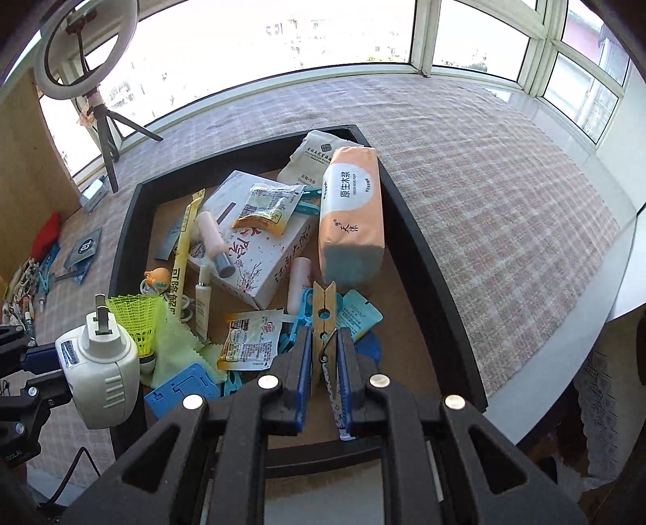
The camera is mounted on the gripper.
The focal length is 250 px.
Weighing the point at (x=475, y=268) against the point at (x=345, y=136) for camera distance, the nearer is the point at (x=475, y=268).
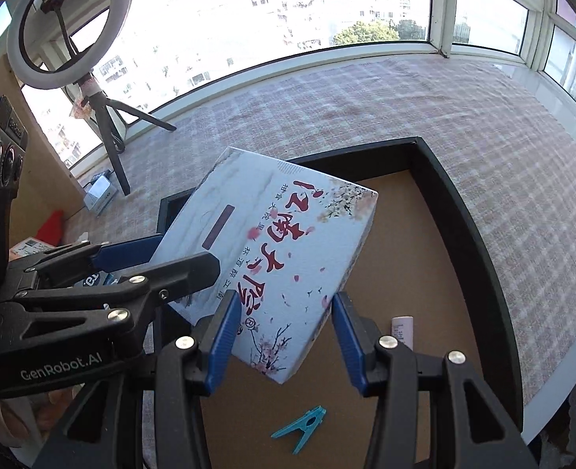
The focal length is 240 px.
Weighing the point at (x=128, y=291) against the point at (x=148, y=214) for camera distance, the nearer is the point at (x=128, y=291).
